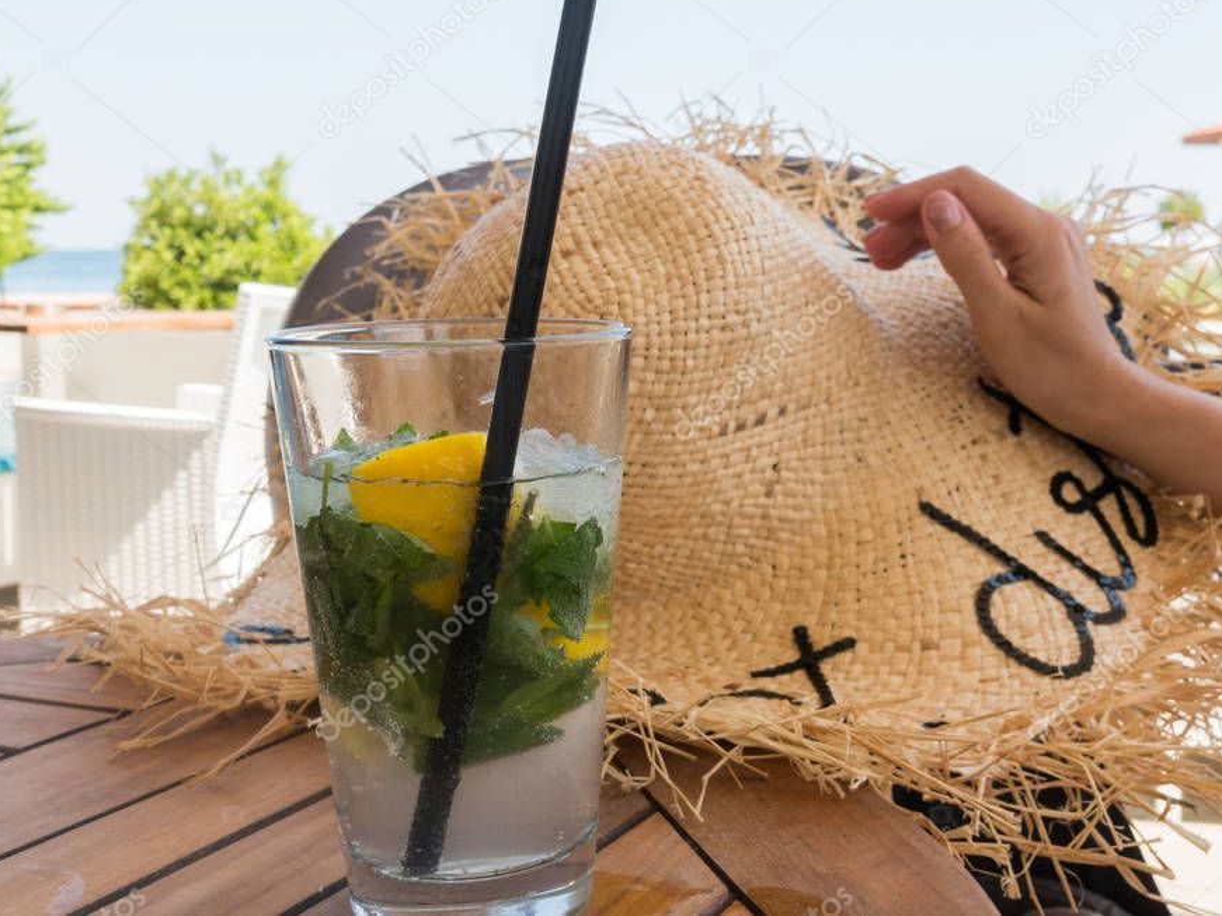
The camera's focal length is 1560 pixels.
**Range to the white wicker chair at [148, 481] in m?**
2.9

